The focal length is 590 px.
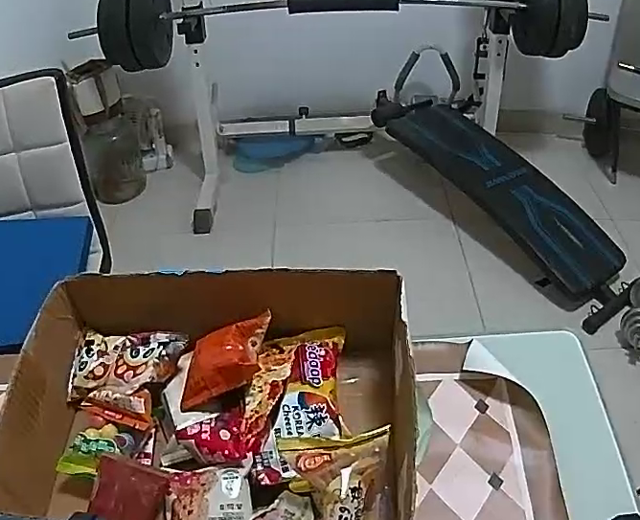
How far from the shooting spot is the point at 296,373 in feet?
1.83

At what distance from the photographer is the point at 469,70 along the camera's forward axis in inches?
90.30

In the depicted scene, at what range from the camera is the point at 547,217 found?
186.5 cm

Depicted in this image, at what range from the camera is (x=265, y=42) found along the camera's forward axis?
2.18 meters

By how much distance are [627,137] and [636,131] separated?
6.8 centimetres

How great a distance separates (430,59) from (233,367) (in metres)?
2.02

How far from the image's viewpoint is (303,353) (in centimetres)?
57.7

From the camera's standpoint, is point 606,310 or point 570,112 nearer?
point 606,310

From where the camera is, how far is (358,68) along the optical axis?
2276 millimetres

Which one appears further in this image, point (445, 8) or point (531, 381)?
point (445, 8)

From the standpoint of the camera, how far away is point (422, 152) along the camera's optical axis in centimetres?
208.1

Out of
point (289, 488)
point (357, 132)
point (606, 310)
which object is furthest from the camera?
point (357, 132)

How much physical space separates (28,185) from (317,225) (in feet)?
3.55

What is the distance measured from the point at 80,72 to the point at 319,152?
1000mm

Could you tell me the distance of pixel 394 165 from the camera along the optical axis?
2333 millimetres

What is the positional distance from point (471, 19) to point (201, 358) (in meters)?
2.02

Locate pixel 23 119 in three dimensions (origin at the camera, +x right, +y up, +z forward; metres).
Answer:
(-0.620, 0.314, 1.114)

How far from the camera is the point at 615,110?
7.203 feet

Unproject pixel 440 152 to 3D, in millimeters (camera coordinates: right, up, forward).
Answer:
(420, 387, 2054)

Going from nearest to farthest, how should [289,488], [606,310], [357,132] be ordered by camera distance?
[289,488]
[606,310]
[357,132]

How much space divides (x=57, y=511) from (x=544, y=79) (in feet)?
8.26

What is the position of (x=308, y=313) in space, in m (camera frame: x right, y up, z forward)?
(-0.011, -0.054, 0.596)

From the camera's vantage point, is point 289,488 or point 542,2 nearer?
point 289,488
